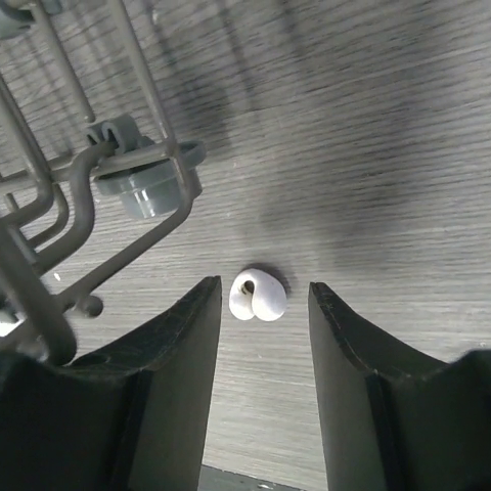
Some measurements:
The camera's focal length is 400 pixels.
open gripper how much for the white earbud near (259, 294)?
(a) 0.5 cm (b) 0.8 cm (c) 1.4 cm (d) 2.5 cm
Answer: (d)
Depth estimate for the white earbud near (259, 294), please.
(a) 7.7 cm (b) 16.6 cm (c) 35.8 cm
Answer: (b)
